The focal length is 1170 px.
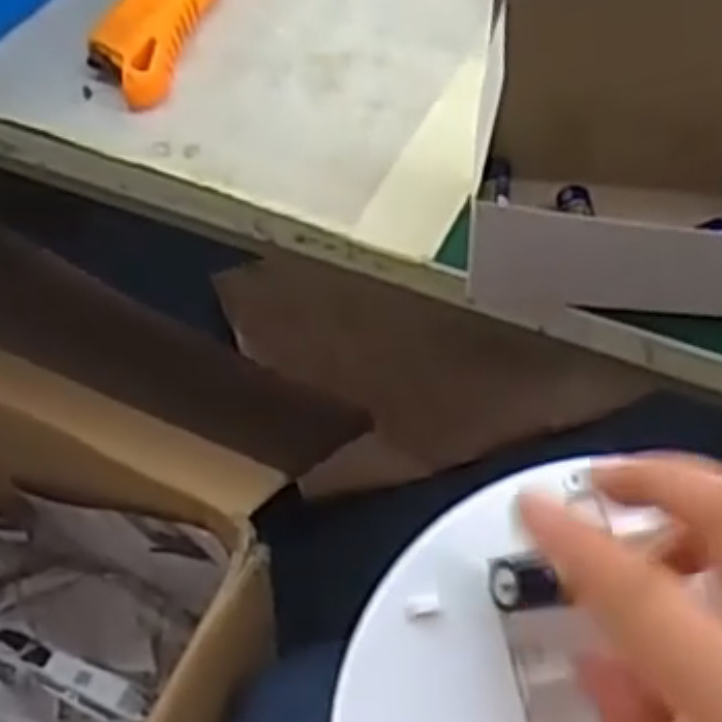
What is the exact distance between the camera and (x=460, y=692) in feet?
0.917

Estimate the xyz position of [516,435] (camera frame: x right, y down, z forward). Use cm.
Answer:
(17.3, 8.3, 129.2)

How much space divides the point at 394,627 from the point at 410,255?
20.6cm

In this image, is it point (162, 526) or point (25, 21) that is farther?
point (162, 526)

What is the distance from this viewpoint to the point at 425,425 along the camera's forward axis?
4.363 feet

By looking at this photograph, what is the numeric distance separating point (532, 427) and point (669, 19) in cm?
84.6

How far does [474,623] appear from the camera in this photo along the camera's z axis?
28.4cm

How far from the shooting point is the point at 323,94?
1.668 ft

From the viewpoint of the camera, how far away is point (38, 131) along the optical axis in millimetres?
499

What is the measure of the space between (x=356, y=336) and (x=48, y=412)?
789mm

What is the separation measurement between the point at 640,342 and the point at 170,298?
3.164 ft

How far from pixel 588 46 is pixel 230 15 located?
0.523 ft

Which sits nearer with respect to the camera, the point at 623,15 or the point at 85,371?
the point at 623,15

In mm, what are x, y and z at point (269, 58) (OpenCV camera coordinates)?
(-39, -130, 520)

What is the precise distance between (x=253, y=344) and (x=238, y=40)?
0.858m

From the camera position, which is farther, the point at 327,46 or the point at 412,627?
the point at 327,46

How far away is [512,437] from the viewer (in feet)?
4.242

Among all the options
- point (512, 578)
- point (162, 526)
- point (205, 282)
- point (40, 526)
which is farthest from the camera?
point (205, 282)

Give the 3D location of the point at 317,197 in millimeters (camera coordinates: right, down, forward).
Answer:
(-17, -65, 475)

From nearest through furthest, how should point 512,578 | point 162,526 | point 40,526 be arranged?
point 512,578
point 162,526
point 40,526

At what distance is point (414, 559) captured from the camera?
0.941ft

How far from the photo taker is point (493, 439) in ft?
4.284

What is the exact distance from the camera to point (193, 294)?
1359 mm
